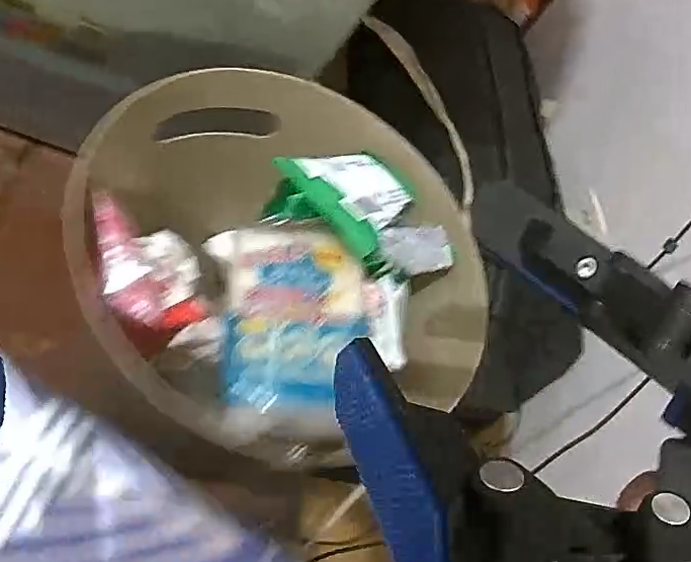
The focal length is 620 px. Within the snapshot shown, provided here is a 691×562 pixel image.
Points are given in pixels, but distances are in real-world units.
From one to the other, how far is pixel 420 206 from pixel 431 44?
51.7 centimetres

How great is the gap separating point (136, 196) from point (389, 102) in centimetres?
46.6

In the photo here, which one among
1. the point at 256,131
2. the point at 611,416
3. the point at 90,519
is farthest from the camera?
the point at 611,416

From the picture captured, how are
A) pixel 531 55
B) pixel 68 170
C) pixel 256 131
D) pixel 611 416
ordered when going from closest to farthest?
pixel 256 131, pixel 68 170, pixel 611 416, pixel 531 55

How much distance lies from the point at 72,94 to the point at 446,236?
0.938ft

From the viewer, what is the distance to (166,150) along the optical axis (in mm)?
320

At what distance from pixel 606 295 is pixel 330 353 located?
14.2cm

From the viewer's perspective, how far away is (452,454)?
0.09 m

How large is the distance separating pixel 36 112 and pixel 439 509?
46.0cm

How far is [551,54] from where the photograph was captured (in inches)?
39.29

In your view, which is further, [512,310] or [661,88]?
[661,88]

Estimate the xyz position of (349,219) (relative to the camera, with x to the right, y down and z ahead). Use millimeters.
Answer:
(2, -28, 288)

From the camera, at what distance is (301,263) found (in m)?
0.28

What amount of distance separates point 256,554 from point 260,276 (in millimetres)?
121

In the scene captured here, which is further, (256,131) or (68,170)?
(68,170)

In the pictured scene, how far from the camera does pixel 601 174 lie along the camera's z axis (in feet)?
2.78

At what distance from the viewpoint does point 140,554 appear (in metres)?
0.17

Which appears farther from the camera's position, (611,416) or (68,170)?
(611,416)

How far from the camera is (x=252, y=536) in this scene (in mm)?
186

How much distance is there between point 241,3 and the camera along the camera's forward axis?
339mm

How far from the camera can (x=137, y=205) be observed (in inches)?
12.12

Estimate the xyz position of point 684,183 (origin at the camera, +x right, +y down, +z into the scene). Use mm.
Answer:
(442, -103, 702)

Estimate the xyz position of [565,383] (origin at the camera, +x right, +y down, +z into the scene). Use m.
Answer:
(0.315, 0.147, 0.834)
